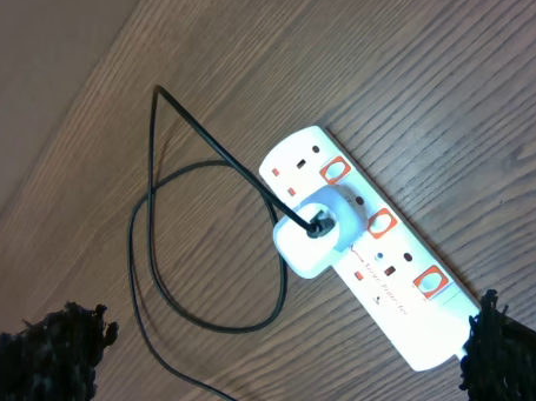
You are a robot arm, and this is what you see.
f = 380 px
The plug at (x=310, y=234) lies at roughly 10.0 in from the camera.
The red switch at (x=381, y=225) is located 8.2 in from the end effector's fingertips.
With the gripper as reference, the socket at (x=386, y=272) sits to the right.
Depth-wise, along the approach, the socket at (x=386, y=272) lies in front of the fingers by 6.4 in.
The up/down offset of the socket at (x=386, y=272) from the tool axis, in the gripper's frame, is 4.2 in down.
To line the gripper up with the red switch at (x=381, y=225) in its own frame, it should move 2.7 in to the right and 3.0 in down.
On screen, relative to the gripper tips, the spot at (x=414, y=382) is lower.
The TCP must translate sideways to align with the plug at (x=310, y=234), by 0.5 in to the right.
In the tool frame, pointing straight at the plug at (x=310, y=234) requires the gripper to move down.
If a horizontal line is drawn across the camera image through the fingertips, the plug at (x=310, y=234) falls above it.
